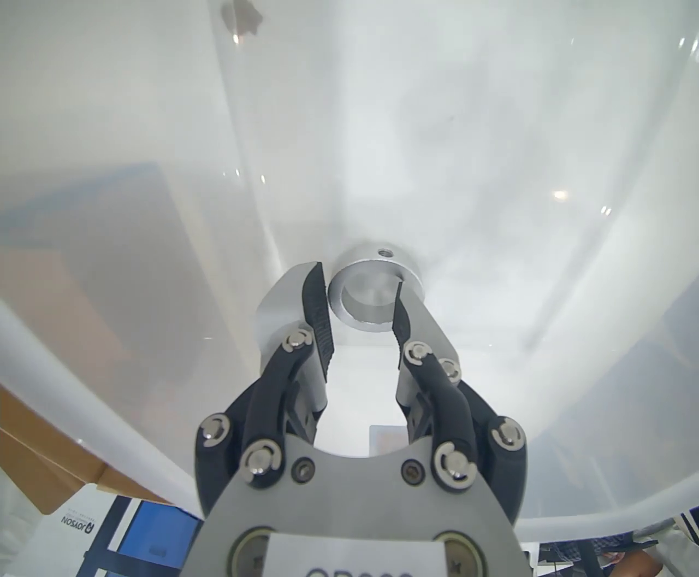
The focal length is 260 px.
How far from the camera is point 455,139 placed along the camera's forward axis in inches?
4.08

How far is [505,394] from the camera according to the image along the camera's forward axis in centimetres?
21.1

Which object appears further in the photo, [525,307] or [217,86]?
[525,307]

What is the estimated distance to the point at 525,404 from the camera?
22.1 centimetres

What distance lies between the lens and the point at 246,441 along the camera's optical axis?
0.212 feet

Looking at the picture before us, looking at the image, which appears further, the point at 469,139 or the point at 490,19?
the point at 469,139

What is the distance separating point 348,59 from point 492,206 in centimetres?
8.5

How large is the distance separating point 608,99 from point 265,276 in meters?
0.170

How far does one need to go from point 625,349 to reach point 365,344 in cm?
18.7

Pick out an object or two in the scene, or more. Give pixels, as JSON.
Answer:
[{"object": "silver metal ring", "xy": [376, 263]}]

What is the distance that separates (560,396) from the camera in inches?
8.35

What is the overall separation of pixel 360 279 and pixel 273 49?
0.099 meters

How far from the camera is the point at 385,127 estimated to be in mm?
103

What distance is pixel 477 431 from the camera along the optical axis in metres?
0.075

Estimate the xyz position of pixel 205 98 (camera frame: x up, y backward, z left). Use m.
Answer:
(0.069, -0.090, 0.052)

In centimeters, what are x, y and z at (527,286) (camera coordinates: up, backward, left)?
(0.3, -14.7, -10.2)

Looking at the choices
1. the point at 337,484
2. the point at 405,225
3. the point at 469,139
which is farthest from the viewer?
the point at 405,225

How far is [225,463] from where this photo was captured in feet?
0.214
